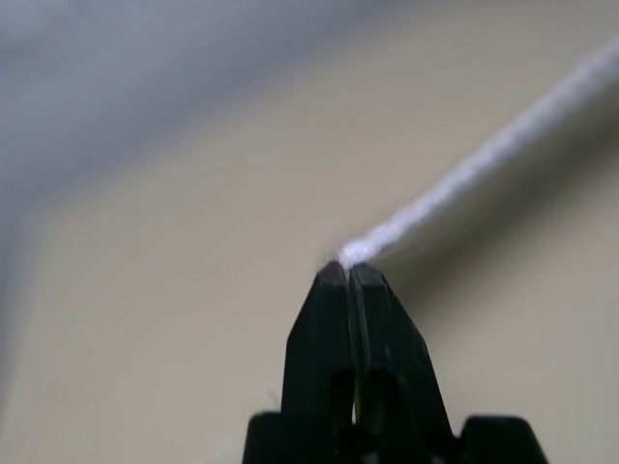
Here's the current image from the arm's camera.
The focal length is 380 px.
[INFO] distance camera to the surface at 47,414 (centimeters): 38.0
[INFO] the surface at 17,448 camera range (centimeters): 36.3
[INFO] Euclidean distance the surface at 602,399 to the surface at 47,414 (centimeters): 46.9
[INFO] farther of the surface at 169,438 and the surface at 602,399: surface at 169,438
